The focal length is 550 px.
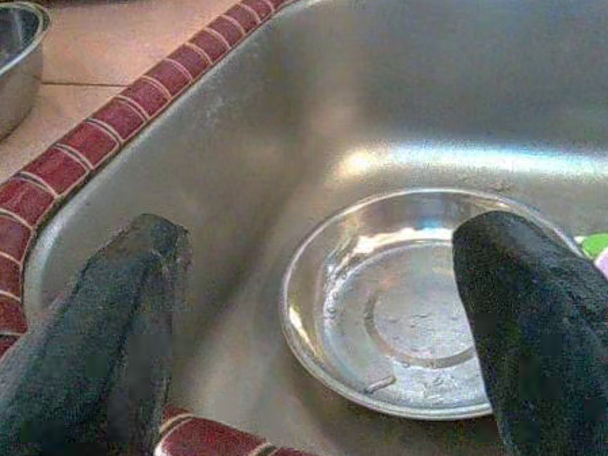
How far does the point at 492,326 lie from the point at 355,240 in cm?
24.8

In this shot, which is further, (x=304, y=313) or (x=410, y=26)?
(x=410, y=26)

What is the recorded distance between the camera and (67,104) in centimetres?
23.7

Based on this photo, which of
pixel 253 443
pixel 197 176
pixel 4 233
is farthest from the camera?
pixel 197 176

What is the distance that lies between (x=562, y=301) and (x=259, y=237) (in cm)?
27.0

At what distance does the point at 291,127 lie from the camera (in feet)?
1.128

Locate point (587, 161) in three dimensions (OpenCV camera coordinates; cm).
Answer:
(17.9, -4.2, 35.2)

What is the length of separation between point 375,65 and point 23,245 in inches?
10.08

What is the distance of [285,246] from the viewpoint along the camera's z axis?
34.9 cm

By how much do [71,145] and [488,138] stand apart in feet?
0.882

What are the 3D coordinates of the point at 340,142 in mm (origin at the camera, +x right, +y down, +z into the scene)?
(24, -59, 374)

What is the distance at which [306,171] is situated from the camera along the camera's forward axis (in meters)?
0.362

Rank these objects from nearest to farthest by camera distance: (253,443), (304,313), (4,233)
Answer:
(253,443) < (4,233) < (304,313)

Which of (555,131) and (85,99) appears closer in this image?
(85,99)

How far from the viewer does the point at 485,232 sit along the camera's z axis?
95 mm

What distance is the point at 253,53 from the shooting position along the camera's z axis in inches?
12.09

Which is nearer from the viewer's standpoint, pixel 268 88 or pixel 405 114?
pixel 268 88

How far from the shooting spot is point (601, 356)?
0.065 metres

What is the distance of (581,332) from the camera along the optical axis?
68 mm

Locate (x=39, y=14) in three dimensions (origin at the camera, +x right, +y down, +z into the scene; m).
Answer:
(-0.122, -0.099, 0.241)

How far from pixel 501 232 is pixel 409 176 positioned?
11.21 inches

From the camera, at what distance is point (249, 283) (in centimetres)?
33.1

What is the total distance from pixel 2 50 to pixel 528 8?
292 mm
